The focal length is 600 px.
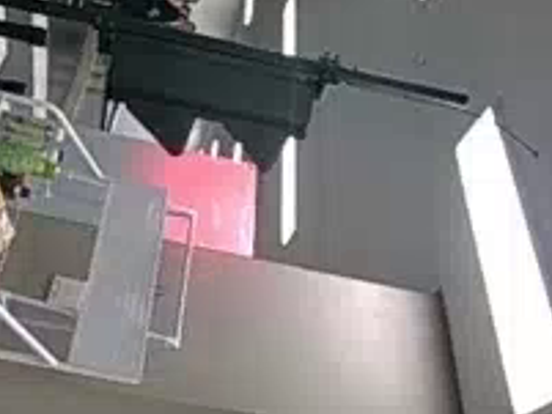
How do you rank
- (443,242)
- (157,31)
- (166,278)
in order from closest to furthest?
(157,31), (166,278), (443,242)

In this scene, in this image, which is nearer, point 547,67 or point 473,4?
point 547,67

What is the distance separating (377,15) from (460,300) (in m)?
2.58

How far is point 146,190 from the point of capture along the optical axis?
196.7 centimetres

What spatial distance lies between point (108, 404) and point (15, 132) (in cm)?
99.7

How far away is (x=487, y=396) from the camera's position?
2207mm

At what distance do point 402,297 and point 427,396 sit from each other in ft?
1.46

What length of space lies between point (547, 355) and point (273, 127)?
3.752 ft

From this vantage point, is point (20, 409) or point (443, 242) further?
point (443, 242)

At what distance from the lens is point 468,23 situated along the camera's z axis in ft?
10.01

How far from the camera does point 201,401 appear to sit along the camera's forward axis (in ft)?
6.59

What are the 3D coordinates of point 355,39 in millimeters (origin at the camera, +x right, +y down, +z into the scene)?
(583, -1273, 4786)

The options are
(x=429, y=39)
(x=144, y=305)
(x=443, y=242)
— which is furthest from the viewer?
(x=429, y=39)

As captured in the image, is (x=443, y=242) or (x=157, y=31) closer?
(x=157, y=31)

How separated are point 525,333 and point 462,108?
1.21 metres

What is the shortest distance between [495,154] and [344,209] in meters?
1.75

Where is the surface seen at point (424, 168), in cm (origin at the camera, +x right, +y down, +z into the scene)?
(72.9, -18.6, 315.7)

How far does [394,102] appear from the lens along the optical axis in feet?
12.28

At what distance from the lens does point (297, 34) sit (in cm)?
687.8

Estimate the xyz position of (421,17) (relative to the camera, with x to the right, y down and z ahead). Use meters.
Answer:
(0.815, -1.083, 3.656)

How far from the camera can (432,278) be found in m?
2.80

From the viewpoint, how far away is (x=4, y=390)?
195.1cm

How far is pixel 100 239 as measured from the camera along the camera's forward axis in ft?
5.77
